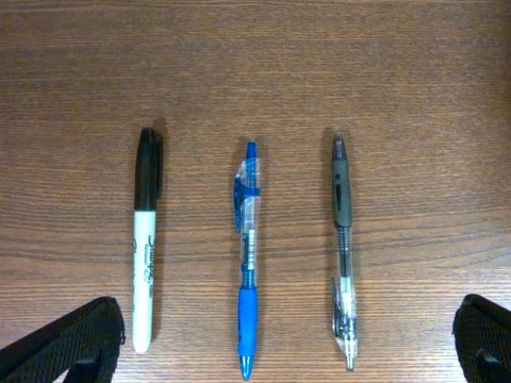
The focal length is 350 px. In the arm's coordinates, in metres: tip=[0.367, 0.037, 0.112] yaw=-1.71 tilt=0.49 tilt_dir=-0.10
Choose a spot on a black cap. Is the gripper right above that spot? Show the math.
Black cap: at (149, 150)
Spot straight below the gripper: (295, 253)
Offset right in the image ≈ -0.089 m
Offset up in the image ≈ 0.062 m
Image right, in the arm's axes = (cos(yaw), sin(yaw)) = (cos(-1.71), sin(-1.71)) = (-0.139, -0.990)
Image up, in the arm's axes = (-sin(yaw), cos(yaw)) = (0.990, -0.139)
Move = offset right × image right + offset up × image up = -0.089 × (-0.139, -0.990) + 0.062 × (0.990, -0.139) = (0.074, 0.079) m
Goal = tip + move = (0.367, 0.037) + (0.074, 0.079) = (0.441, 0.116) m
Distance to move = √(0.074² + 0.079²) = 0.108 m
Lined up (within 0.02 m)? 0.108 ≥ 0.02, so no
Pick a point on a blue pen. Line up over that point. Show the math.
Blue pen: at (246, 182)
Spot straight below the gripper: (295, 253)
Offset right in the image ≈ -0.030 m
Offset up in the image ≈ 0.043 m
Image right, in the arm's axes = (cos(yaw), sin(yaw)) = (cos(-1.71), sin(-1.71)) = (-0.139, -0.990)
Image up, in the arm's axes = (-sin(yaw), cos(yaw)) = (0.990, -0.139)
Move = offset right × image right + offset up × image up = -0.030 × (-0.139, -0.990) + 0.043 × (0.990, -0.139) = (0.047, 0.024) m
Goal = tip + move = (0.367, 0.037) + (0.047, 0.024) = (0.414, 0.061) m
Distance to move = √(0.047² + 0.024²) = 0.053 m
Lined up before the move (within 0.02 m)? 0.053 ≥ 0.02, so no
